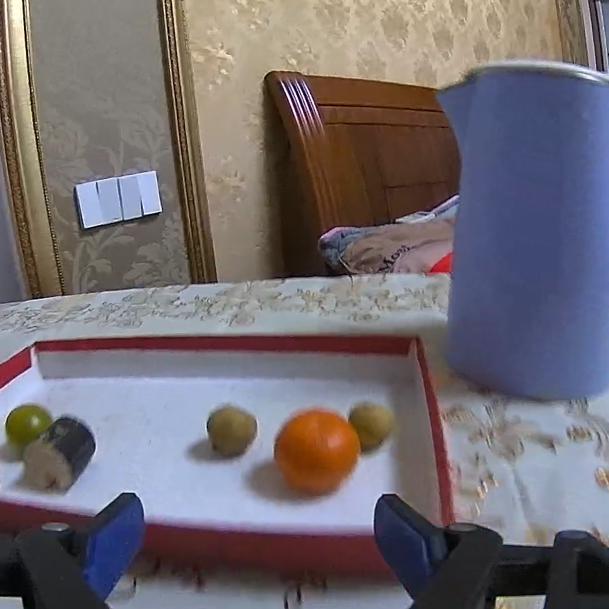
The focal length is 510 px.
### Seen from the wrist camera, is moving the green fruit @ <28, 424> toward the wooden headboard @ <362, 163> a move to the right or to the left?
right

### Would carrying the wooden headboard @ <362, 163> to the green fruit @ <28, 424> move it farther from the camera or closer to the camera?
closer

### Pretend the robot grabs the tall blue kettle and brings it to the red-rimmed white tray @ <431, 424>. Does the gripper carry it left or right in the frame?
left

